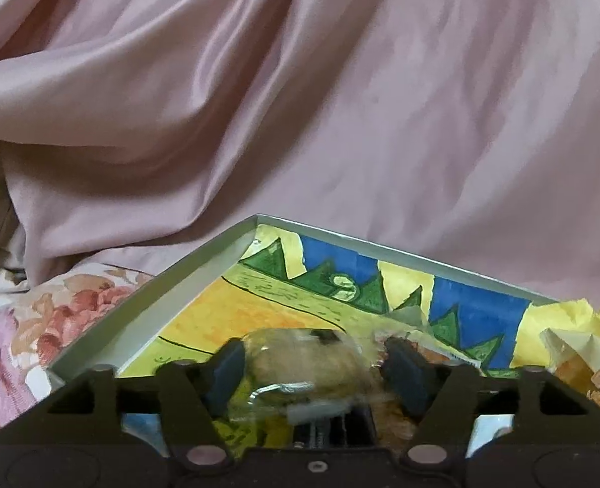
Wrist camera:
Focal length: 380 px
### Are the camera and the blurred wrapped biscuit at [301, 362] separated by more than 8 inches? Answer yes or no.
No.

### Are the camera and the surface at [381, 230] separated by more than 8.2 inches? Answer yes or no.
Yes.

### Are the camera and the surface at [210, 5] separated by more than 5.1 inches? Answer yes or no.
Yes.

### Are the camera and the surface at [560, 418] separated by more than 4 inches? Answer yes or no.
No.

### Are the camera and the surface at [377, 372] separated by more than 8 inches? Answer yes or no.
No.

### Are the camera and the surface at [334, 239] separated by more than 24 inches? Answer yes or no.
No.

